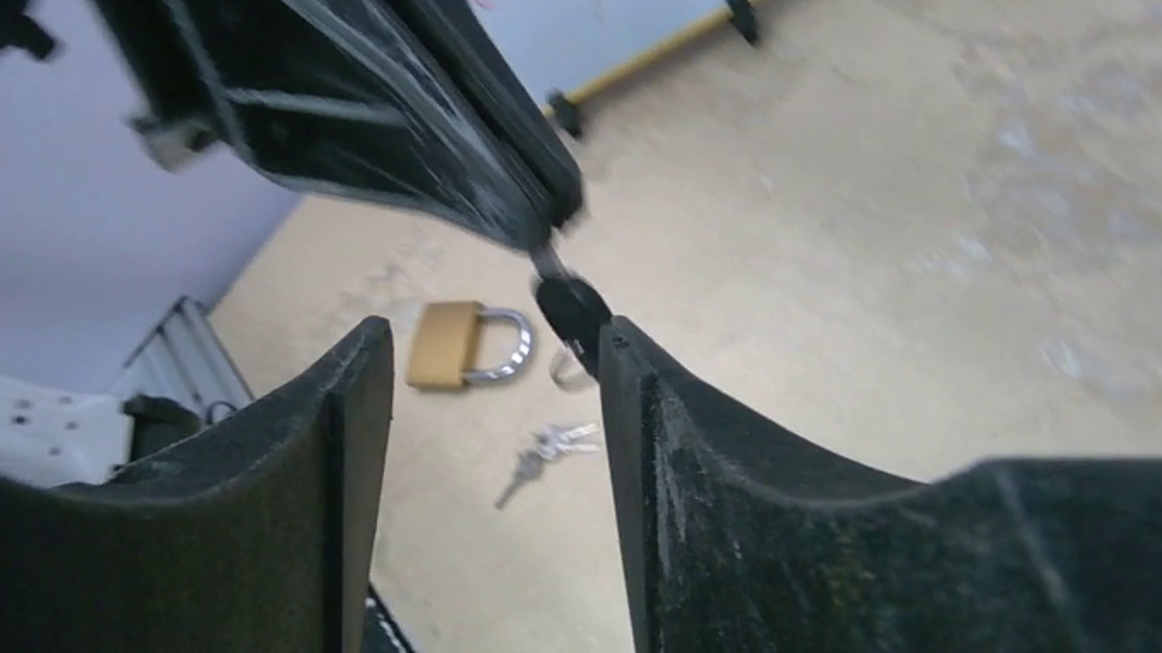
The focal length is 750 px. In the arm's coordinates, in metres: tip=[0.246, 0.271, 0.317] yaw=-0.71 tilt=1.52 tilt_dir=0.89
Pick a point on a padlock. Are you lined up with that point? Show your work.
Padlock: pixel (451, 319)
Going straight down, the gripper lands at: (830, 591)
Gap right in the picture: about -0.218 m
Gap up in the picture: about 0.209 m
Picture right, in the arm's axes = (cos(yaw), sin(yaw)) = (cos(-0.71), sin(-0.71)) = (0.758, -0.652)
Picture up, in the arm's axes = (-sin(yaw), cos(yaw)) = (0.652, 0.758)
Move = gap right * picture right + gap up * picture up = -0.218 * (0.758, -0.652) + 0.209 * (0.652, 0.758) = (-0.029, 0.301) m
New position = tip + move = (0.246, 0.271) + (-0.029, 0.301) = (0.217, 0.572) m
Length of the move = sqrt((-0.029)^2 + 0.301^2) = 0.302 m
Lined up (within 0.02 m)? 0.302 >= 0.02, so no
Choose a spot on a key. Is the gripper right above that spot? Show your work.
Key: pixel (533, 463)
Going straight down, the gripper lands at: (830, 591)
Gap right in the picture: about -0.162 m
Gap up in the picture: about 0.094 m
Picture right, in the arm's axes = (cos(yaw), sin(yaw)) = (cos(-0.71), sin(-0.71)) = (0.758, -0.652)
Picture up, in the arm's axes = (-sin(yaw), cos(yaw)) = (0.652, 0.758)
Move = gap right * picture right + gap up * picture up = -0.162 * (0.758, -0.652) + 0.094 * (0.652, 0.758) = (-0.062, 0.177) m
New position = tip + move = (0.246, 0.271) + (-0.062, 0.177) = (0.184, 0.448) m
Length of the move = sqrt((-0.062)^2 + 0.177^2) = 0.188 m
Lined up (within 0.02 m)? 0.188 >= 0.02, so no
